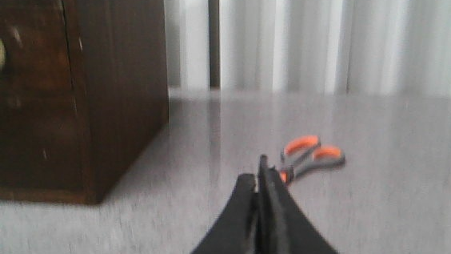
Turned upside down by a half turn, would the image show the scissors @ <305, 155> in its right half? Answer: no
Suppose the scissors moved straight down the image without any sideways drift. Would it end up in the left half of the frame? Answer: no
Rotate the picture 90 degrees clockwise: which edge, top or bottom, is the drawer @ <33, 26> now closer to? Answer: top
